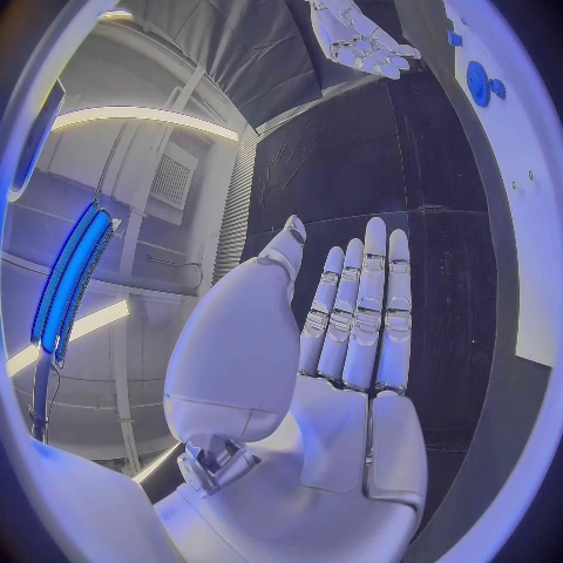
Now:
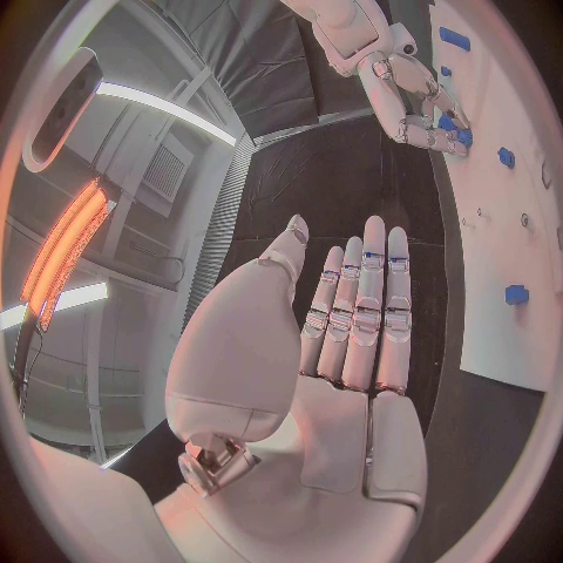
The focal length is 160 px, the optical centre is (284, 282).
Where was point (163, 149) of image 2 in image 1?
[167, 159]
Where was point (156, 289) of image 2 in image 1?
[177, 297]
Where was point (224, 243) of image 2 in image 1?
[239, 240]
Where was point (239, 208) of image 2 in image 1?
[250, 202]
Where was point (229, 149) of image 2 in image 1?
[232, 145]
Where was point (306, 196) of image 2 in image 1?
[320, 176]
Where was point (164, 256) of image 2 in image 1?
[181, 263]
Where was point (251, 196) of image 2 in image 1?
[261, 187]
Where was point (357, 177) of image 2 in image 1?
[372, 148]
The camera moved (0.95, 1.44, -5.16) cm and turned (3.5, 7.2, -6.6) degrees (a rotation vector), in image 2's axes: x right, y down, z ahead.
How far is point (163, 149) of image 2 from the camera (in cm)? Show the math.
In image 1: (167, 159)
Lens distortion: too large to triangulate
Depth ≈ 138.7 cm
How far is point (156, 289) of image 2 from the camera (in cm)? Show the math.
In image 1: (177, 297)
Lens distortion: too large to triangulate
Depth ≈ 147.7 cm
